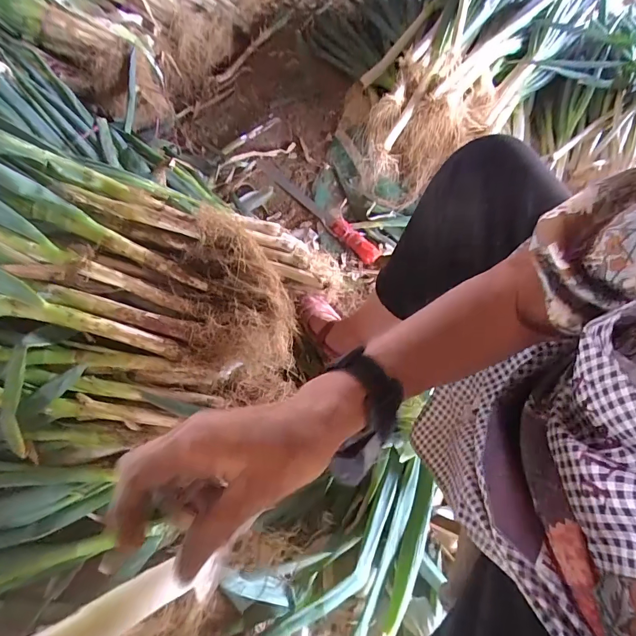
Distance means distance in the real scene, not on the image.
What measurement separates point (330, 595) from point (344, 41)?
148.6cm

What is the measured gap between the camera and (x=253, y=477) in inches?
9.15

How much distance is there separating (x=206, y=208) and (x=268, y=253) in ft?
0.47

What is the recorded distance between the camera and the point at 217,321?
2.122 ft

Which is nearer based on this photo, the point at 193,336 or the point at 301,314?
the point at 193,336

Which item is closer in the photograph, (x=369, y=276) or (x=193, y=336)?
(x=193, y=336)

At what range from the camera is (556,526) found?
295mm

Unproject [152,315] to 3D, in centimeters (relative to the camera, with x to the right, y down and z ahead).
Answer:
(-26.6, -0.5, 63.4)

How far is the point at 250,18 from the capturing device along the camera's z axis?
4.879ft

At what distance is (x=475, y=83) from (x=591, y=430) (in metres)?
1.17

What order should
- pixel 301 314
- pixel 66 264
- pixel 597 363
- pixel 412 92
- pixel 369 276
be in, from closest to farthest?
1. pixel 597 363
2. pixel 66 264
3. pixel 301 314
4. pixel 369 276
5. pixel 412 92

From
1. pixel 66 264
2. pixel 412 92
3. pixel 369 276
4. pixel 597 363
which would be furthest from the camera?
pixel 412 92

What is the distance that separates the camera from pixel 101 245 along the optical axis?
630 mm

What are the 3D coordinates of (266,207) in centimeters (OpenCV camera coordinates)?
(-13.9, -29.7, 106.4)

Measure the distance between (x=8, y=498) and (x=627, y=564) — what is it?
717mm

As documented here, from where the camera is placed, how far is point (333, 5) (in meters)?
1.61

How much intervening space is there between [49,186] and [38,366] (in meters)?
0.28

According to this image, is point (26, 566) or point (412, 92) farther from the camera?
point (412, 92)

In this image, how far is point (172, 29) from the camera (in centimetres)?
113.8

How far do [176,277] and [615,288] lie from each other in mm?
591

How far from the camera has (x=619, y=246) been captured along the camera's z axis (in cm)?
26.7

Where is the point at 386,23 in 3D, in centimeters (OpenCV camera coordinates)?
(20.6, -88.4, 118.7)

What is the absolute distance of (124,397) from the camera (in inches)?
23.88
